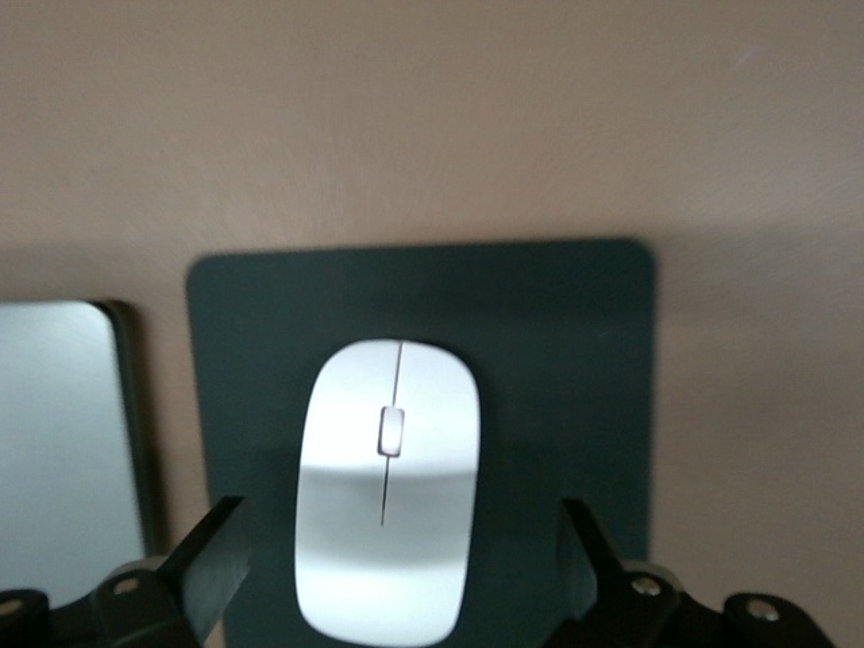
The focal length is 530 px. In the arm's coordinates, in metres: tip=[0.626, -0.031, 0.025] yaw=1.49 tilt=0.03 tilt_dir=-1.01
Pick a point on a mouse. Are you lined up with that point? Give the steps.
Mouse: pixel (388, 488)
Going straight down, the gripper lands at: (406, 511)
Error right in the image ≈ -0.006 m
Error up in the image ≈ 0.008 m
Image right, in the arm's axes = (cos(yaw), sin(yaw)) = (cos(1.49), sin(1.49)) = (0.081, 0.997)
Image up, in the arm's axes = (-sin(yaw), cos(yaw)) = (-0.997, 0.081)
Move = error right × image right + error up × image up = -0.006 × (0.081, 0.997) + 0.008 × (-0.997, 0.081) = (-0.008, -0.005) m
Goal = tip + move = (0.626, -0.031) + (-0.008, -0.005) = (0.618, -0.036) m
Distance to move = √((-0.008)² + (-0.005)²) = 0.009 m
Lined up (within 0.02 m)? 0.009 < 0.02, so yes
